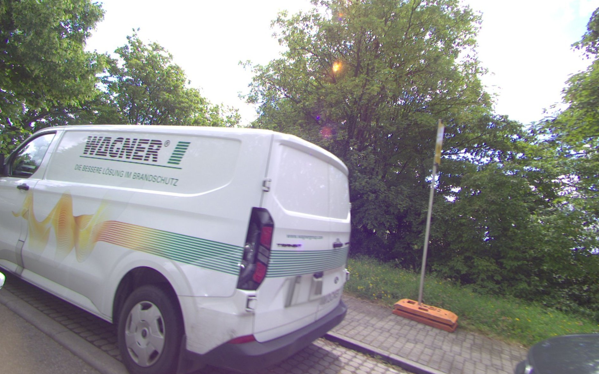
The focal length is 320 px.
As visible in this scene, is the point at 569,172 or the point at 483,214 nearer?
the point at 483,214

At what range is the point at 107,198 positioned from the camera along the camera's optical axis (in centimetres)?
270

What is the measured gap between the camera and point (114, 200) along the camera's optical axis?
2647mm

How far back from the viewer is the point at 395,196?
10.7 meters

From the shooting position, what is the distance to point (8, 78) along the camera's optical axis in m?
7.93

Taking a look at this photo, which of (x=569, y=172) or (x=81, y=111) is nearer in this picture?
(x=569, y=172)

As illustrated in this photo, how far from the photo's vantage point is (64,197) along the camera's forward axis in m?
2.98

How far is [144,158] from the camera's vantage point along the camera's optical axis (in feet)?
8.87

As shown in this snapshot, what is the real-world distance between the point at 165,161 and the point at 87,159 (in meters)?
1.09

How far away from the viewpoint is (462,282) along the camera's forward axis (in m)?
8.64

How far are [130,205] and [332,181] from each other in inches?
66.6

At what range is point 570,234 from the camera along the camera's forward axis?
7.51m

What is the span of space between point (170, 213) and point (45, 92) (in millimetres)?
8975

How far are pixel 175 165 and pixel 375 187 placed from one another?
386 inches

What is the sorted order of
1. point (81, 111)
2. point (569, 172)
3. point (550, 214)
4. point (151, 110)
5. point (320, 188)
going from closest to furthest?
point (320, 188)
point (550, 214)
point (569, 172)
point (81, 111)
point (151, 110)

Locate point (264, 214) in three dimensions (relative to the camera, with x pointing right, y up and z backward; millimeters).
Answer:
(-233, -178, -2084)

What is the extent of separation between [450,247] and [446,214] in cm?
249

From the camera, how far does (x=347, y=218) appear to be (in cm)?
328

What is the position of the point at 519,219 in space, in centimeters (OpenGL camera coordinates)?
(565, -81, -808)

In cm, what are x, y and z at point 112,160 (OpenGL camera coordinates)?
(-169, 23, -287)

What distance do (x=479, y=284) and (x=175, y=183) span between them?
8343mm

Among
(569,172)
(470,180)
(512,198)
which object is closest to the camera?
(512,198)

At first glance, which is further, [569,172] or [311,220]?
[569,172]
